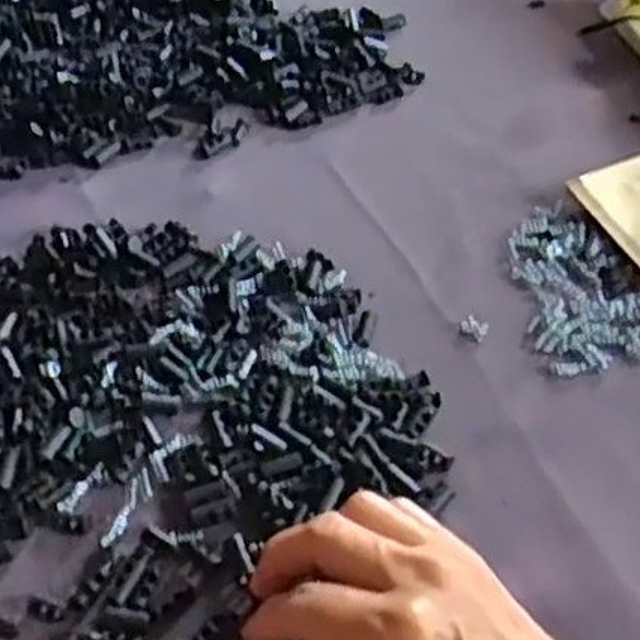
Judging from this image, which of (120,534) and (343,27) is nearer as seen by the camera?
(120,534)

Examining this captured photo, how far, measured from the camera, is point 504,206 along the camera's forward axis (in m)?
0.528

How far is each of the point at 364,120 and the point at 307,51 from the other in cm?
6.5

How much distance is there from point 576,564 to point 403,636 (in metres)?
0.115

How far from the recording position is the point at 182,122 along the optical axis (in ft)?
1.847

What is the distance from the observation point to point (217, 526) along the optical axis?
1.357 feet

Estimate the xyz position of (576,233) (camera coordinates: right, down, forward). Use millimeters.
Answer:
(137, -46, 506)

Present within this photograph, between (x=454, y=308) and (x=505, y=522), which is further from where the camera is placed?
(x=454, y=308)

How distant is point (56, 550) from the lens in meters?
0.411

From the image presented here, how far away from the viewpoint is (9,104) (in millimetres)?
555

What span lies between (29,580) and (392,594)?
6.17 inches

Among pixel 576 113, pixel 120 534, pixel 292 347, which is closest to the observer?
pixel 120 534

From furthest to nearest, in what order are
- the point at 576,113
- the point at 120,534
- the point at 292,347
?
the point at 576,113 → the point at 292,347 → the point at 120,534

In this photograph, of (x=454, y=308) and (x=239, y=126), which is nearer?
(x=454, y=308)

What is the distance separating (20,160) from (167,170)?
0.083 metres

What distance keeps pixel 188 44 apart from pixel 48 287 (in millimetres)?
200

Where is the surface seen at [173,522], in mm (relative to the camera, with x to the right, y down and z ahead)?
(-61, 84, 415)

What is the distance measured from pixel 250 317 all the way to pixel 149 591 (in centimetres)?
13.8

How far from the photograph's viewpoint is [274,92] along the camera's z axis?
22.47 inches

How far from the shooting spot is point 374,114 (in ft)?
1.873

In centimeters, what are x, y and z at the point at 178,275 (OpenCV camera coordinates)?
(-7.2, -2.3, 49.2)

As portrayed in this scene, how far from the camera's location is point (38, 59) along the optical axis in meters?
0.590

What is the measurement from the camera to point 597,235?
1.656ft
